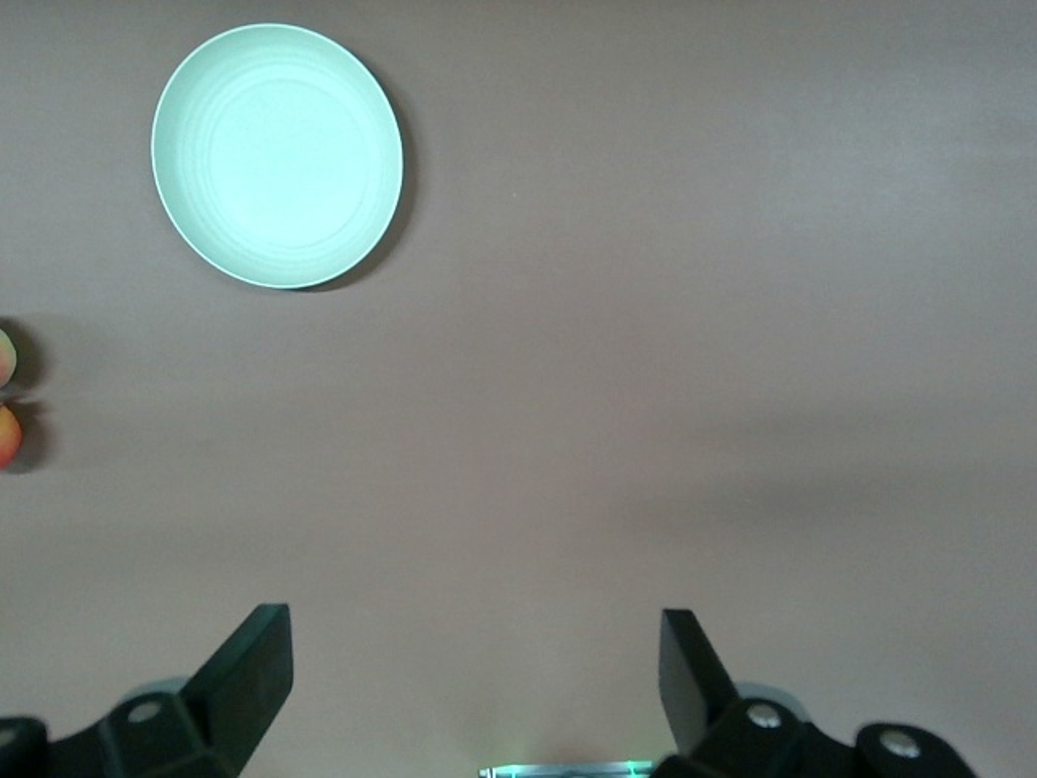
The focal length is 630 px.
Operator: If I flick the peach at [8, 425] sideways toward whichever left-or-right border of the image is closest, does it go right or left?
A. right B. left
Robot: B
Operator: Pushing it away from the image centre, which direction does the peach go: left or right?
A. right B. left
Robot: B
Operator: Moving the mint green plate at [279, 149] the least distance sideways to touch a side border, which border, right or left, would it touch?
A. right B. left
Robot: B
